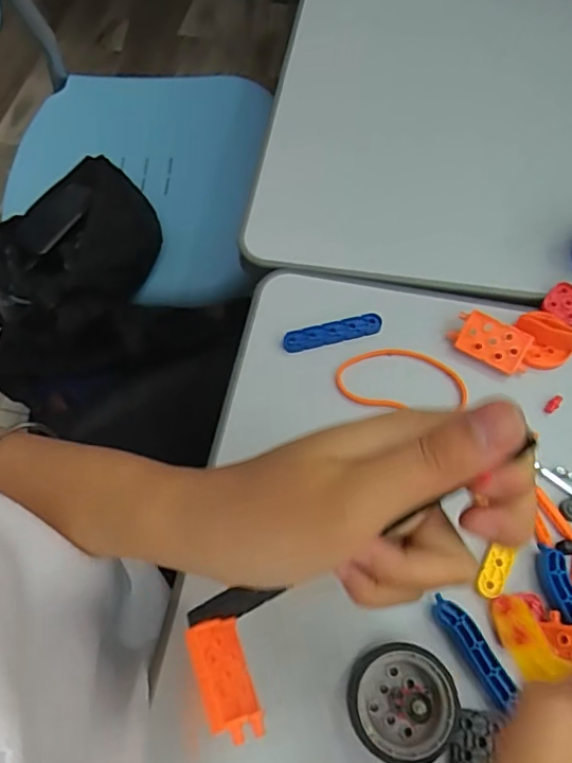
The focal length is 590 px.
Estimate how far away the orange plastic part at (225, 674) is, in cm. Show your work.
Endpoints: (206, 621), (241, 744)
Physical span: about 5.0 cm
Apparent span = sqrt((241 - 206)^2 + (744 - 621)^2) = 128 px
Depth = focal length * physical span / apparent span = 590 * 5.0 / 128 = 23.0 cm
